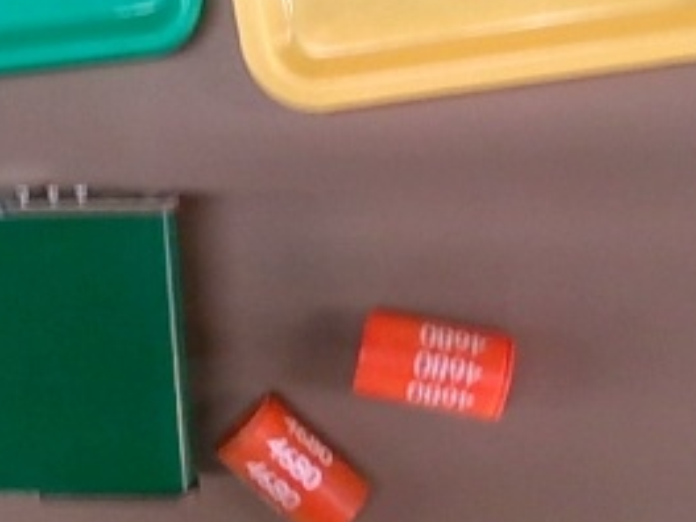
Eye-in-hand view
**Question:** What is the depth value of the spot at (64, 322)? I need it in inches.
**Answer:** Looking through the camera, the spot at (64, 322) is about 20.0 in away.

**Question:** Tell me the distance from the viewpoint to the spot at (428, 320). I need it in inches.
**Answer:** The range from the camera to the spot at (428, 320) is 22.5 in.

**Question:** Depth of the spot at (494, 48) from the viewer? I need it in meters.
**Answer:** The distance from the camera to the spot at (494, 48) is 0.513 m.

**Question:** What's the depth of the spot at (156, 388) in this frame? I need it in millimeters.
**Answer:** Looking through the camera, the spot at (156, 388) is about 517 mm away.

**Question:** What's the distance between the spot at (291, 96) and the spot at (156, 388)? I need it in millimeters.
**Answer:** The distance separating the spot at (291, 96) and the spot at (156, 388) is roughly 162 mm.

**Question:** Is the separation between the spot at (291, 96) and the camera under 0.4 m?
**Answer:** no

